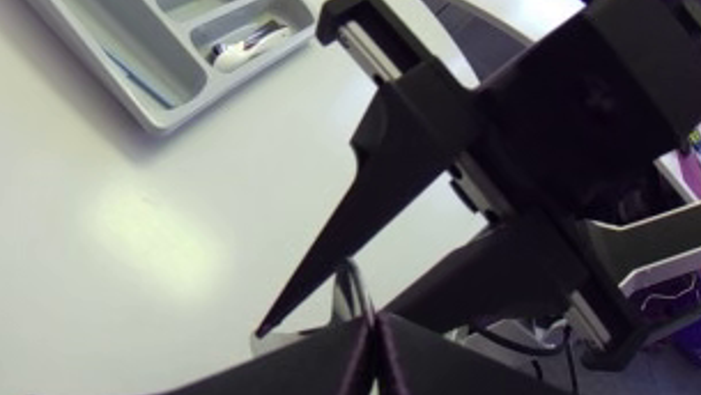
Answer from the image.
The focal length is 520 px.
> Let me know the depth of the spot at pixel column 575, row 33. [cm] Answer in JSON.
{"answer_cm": 11.5}
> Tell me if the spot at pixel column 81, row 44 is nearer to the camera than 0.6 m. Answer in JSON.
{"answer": true}
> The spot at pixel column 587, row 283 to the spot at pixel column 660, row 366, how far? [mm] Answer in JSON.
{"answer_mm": 2540}
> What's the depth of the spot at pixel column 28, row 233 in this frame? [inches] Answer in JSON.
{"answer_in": 12.4}
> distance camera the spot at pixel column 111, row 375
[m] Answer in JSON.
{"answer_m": 0.302}
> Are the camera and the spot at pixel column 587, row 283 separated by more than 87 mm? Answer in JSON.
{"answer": true}
